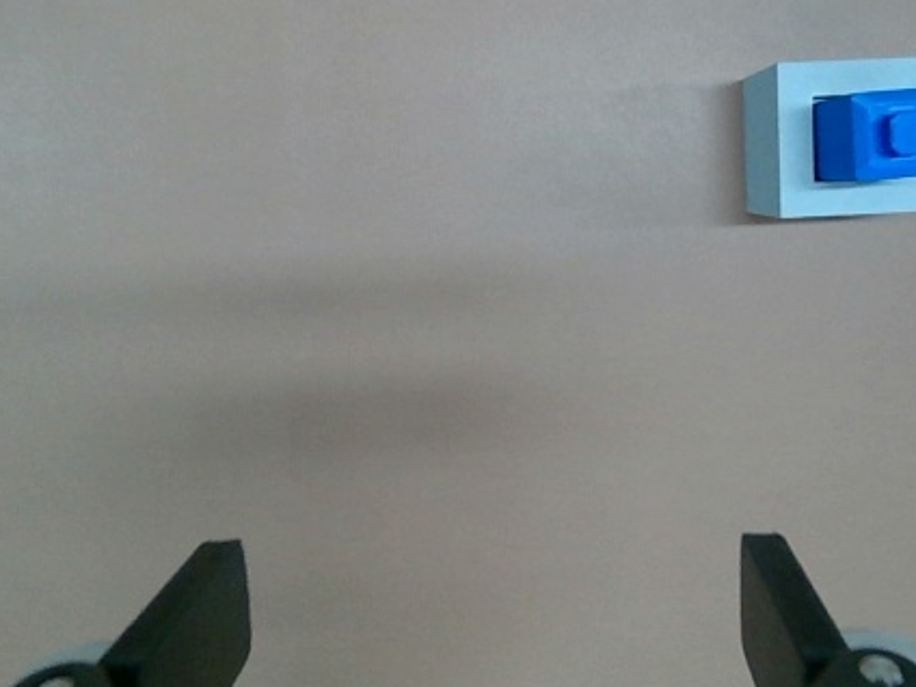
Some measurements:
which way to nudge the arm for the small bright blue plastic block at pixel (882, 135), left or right It's right for the small bright blue plastic block at pixel (882, 135).
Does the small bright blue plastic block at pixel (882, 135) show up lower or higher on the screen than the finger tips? The small bright blue plastic block at pixel (882, 135) is higher in the frame.
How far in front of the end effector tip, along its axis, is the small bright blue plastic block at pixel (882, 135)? About 0.28 m, forward only.
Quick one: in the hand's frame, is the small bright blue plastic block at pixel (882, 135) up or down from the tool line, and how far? The up/down move of the end effector in its own frame that lines it up with the small bright blue plastic block at pixel (882, 135) is 0.07 m up.
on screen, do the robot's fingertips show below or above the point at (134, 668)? In the image, the robot's fingertips are above the point at (134, 668).
